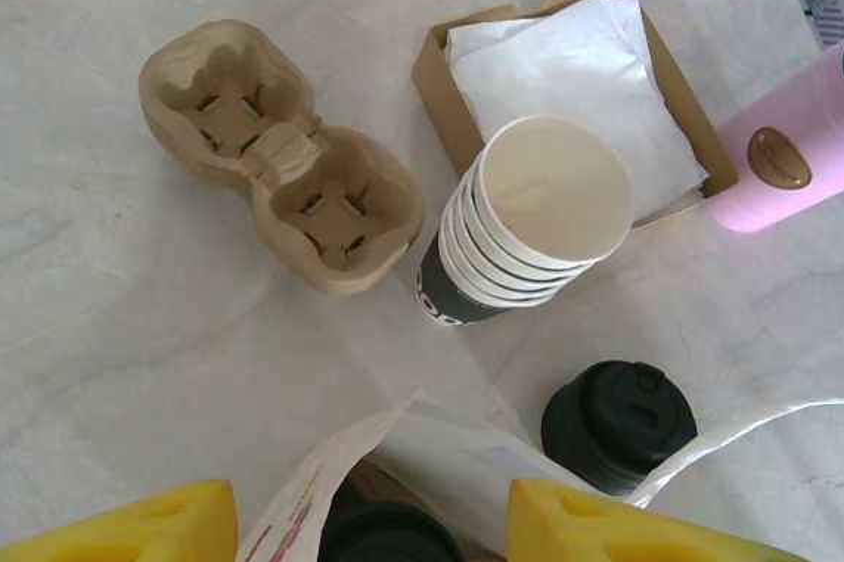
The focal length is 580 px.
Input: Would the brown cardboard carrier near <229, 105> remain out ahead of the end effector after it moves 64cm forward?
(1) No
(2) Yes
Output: 1
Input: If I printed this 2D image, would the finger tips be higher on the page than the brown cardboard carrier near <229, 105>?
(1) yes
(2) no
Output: 2
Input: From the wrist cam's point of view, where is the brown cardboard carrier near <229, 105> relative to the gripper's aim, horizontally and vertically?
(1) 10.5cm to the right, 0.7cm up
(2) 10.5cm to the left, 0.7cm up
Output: 2
